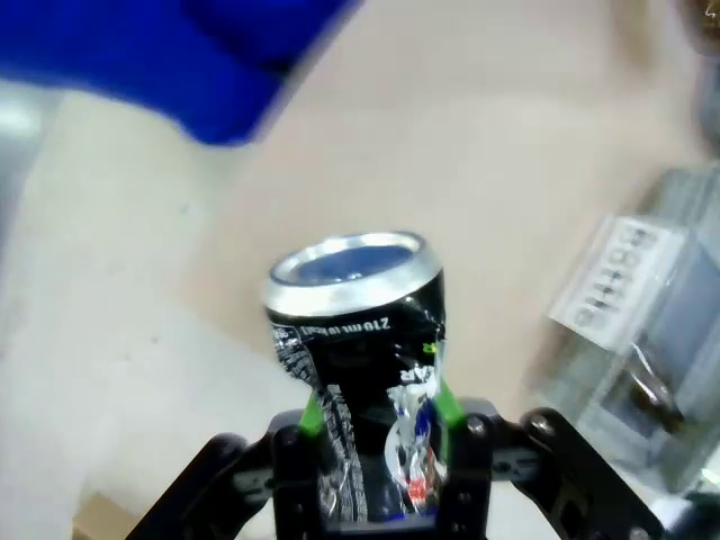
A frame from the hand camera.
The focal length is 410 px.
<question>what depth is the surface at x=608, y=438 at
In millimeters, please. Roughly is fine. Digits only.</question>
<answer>331</answer>
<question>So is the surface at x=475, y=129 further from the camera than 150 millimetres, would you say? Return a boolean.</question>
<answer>True</answer>
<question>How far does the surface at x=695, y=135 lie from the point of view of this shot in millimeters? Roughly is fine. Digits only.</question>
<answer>301</answer>
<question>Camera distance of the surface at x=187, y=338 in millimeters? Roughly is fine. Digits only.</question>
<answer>1206</answer>
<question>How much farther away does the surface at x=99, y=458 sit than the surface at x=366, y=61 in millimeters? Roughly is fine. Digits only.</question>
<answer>970</answer>
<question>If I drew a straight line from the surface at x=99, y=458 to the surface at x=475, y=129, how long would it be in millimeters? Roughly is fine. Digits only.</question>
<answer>1692</answer>
